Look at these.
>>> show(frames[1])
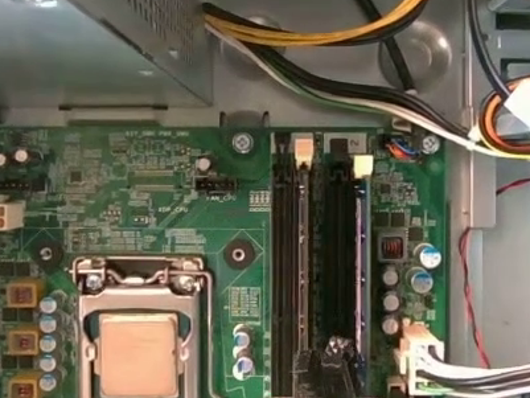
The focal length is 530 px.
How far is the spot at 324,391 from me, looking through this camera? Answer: 4.9 inches
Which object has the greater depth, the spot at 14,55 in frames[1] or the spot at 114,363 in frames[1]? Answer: the spot at 114,363 in frames[1]
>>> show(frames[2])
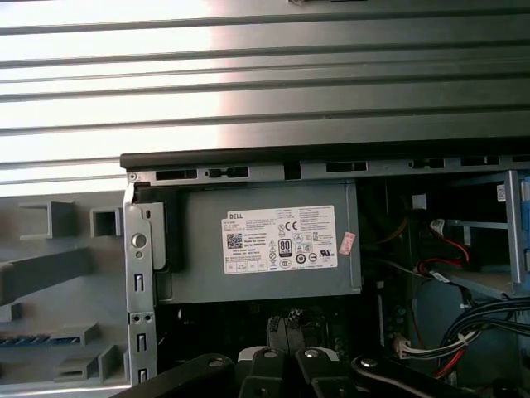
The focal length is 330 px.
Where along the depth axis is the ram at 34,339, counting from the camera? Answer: 14.2 inches
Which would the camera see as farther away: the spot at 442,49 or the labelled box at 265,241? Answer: the spot at 442,49
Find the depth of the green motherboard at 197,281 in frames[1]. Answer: 8.0 inches
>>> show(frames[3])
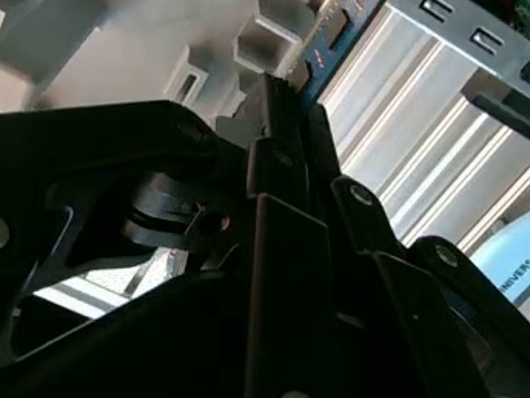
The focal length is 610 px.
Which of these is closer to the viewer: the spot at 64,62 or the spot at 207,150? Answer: the spot at 207,150
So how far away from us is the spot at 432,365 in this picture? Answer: 3.3 inches
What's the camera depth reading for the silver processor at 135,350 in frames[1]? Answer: 8.0 inches
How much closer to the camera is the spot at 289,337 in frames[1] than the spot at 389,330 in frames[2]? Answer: 6.1 inches
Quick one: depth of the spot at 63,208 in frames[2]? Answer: 13.9 inches
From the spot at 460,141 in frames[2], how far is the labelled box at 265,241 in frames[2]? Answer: 5.7 inches
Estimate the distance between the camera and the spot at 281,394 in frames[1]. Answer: 8.0 inches
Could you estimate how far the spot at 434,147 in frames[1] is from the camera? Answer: 7.8 inches
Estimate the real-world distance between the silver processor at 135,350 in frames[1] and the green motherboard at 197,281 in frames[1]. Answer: 1.4 inches
